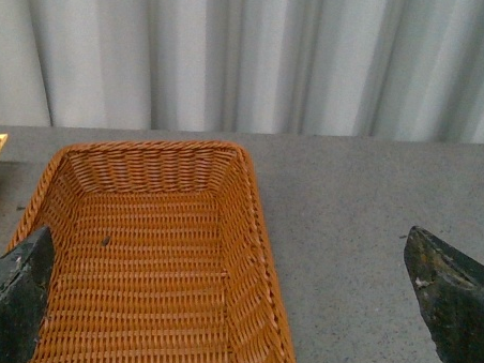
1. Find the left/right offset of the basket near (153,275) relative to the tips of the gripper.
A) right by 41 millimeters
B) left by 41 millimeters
B
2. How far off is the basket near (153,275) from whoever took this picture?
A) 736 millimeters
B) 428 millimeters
B
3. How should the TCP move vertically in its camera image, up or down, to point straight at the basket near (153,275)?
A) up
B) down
B
